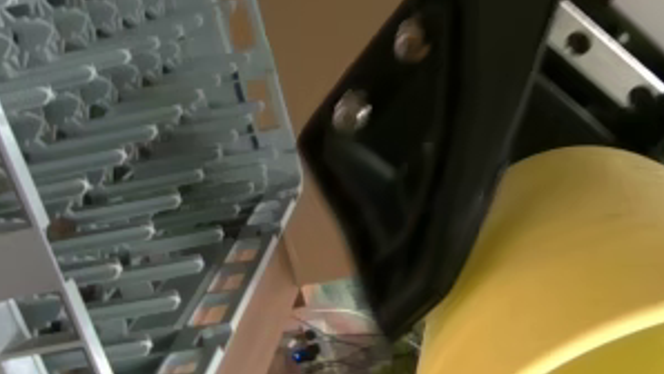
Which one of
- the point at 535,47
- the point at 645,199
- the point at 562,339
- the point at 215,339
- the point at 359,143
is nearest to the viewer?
the point at 562,339

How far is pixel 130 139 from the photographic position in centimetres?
50.1

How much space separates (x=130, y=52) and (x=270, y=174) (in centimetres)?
21.5

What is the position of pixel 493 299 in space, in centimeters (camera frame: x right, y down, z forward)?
(2.1, 1.4, 9.0)

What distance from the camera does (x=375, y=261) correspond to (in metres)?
0.118

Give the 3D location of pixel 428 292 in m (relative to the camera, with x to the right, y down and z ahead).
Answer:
(0.014, 0.015, 0.098)

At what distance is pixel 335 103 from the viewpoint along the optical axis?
157 millimetres

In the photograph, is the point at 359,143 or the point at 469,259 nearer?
the point at 469,259

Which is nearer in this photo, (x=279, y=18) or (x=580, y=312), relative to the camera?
(x=580, y=312)

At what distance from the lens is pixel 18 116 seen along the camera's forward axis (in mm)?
476

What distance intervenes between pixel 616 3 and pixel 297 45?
2.726 ft

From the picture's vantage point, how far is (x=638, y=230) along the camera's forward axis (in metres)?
0.086

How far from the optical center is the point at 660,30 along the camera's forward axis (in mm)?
157

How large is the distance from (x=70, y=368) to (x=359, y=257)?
1.025 feet

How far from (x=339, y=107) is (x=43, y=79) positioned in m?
0.349

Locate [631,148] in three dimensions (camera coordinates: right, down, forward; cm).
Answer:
(6.9, -0.9, 16.0)

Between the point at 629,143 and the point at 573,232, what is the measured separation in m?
0.078

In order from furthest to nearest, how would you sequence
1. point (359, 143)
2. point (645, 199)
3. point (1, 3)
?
point (1, 3), point (359, 143), point (645, 199)

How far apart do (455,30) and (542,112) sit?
0.172ft

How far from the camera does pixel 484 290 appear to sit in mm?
94

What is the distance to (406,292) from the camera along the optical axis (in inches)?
4.01

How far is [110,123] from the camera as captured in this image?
1.819ft

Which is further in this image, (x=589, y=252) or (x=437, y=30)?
(x=437, y=30)
